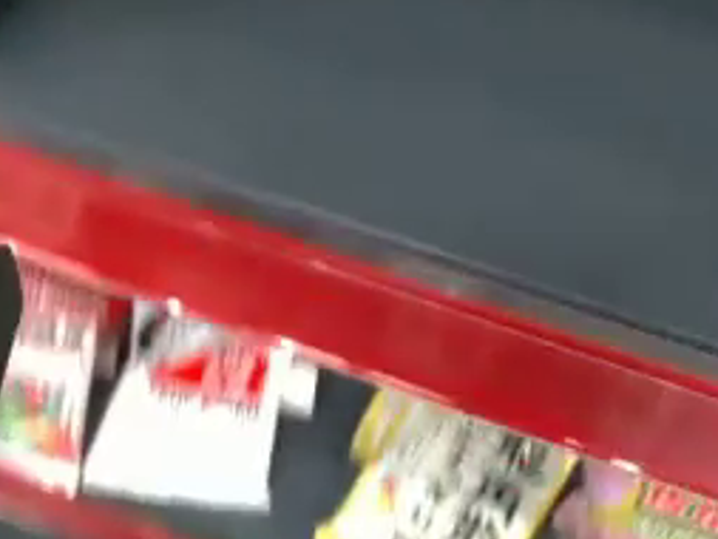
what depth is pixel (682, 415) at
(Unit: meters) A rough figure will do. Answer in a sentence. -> The distance from the camera to pixel (682, 415) is 0.26 meters.
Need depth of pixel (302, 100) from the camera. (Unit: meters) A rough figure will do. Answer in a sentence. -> The distance between the lens and pixel (302, 100) is 0.31 meters.
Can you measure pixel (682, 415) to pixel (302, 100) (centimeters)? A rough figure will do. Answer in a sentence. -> The Euclidean distance from pixel (682, 415) to pixel (302, 100) measures 15 centimeters.
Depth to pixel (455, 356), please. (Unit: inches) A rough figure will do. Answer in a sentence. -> Pixel (455, 356) is at a depth of 11 inches.
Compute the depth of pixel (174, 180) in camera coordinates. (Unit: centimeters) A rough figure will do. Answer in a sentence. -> The camera sees pixel (174, 180) at a depth of 29 centimeters.
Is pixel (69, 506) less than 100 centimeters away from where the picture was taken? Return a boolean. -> true
